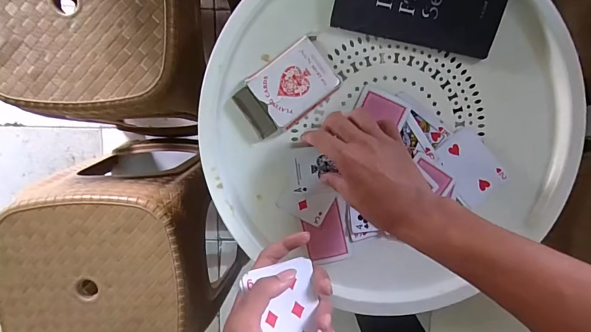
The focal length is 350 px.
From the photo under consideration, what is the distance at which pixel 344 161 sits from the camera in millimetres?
345

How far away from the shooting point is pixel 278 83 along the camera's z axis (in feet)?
1.336

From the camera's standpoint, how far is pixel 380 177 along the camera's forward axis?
333 mm

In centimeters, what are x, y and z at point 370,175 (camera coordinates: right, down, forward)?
(7.1, 0.9, 33.5)

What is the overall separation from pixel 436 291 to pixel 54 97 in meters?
0.550

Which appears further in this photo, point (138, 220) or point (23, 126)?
point (23, 126)

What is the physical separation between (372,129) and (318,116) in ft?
0.289

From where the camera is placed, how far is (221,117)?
16.61 inches

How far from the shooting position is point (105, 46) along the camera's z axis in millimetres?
462

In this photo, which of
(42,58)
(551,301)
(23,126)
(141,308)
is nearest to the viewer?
(551,301)

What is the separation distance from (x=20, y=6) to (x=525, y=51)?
63.1 centimetres

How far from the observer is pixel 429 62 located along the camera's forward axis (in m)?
0.425

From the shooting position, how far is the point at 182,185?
56.3 cm

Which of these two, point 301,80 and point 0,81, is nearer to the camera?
point 301,80

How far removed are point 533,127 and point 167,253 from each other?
1.657 ft

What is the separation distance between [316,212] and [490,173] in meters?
0.220

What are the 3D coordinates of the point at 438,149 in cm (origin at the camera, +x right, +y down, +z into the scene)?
(17.7, -2.0, 43.7)

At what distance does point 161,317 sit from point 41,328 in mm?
172

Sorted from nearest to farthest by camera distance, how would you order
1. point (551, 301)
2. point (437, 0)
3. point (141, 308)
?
point (551, 301) → point (437, 0) → point (141, 308)

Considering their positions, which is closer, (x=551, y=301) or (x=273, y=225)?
(x=551, y=301)

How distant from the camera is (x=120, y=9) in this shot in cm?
45.7

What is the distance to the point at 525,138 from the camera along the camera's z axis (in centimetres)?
43.5

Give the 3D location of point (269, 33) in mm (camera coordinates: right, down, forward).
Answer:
(-30, -156, 419)
